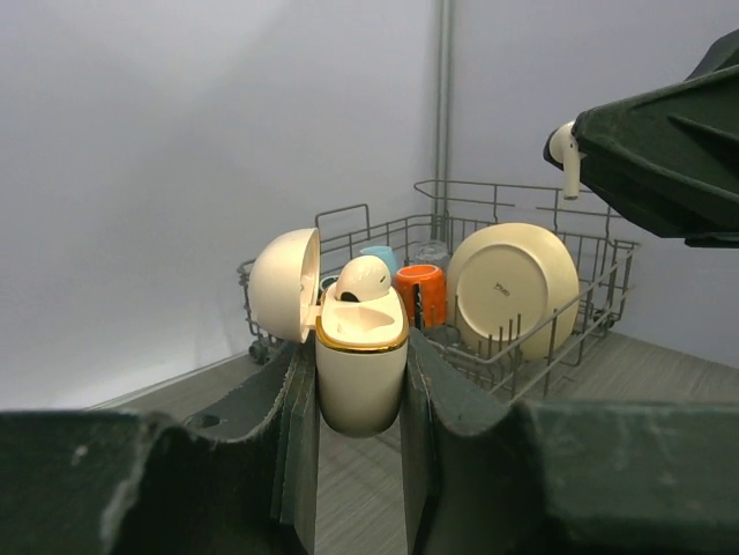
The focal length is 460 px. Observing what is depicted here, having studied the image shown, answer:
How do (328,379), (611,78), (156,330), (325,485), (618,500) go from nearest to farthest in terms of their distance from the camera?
(618,500) → (328,379) → (325,485) → (156,330) → (611,78)

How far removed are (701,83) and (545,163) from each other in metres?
0.731

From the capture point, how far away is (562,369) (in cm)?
68.7

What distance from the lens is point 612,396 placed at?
0.622 m

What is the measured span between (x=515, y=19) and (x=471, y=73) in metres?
0.126

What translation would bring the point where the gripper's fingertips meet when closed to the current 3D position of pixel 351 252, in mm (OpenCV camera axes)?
(-35, -72, 752)

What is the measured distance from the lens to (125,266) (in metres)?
0.633

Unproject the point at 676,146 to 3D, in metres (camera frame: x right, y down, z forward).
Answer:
(0.115, -0.050, 0.168)

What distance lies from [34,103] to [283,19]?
0.373m

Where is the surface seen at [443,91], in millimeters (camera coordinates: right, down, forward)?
(158, -404, 972)

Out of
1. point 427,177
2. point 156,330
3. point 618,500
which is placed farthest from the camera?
point 427,177

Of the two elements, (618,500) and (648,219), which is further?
(648,219)

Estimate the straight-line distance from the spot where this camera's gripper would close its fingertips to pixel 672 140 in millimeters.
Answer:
138

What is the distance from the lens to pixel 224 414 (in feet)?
0.253

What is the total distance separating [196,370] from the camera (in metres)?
0.720

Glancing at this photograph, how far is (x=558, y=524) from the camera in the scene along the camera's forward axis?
32mm

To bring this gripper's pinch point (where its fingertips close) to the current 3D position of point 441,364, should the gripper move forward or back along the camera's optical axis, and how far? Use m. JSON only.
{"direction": "back", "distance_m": 0.042}

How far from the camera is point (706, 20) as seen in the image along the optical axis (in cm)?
64.2

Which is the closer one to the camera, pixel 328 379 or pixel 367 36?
pixel 328 379

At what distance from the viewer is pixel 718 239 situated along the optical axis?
0.199 metres

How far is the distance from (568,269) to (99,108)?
633mm

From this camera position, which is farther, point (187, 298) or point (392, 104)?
point (392, 104)

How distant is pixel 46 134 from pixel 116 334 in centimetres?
27.6

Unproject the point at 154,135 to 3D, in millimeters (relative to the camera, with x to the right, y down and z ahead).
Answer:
(-297, -197, 617)

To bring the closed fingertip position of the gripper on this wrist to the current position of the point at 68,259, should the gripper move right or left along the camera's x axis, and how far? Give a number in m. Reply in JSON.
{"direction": "left", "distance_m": 0.389}

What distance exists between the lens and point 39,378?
59.6cm

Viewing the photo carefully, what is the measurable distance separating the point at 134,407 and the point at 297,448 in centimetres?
64.4
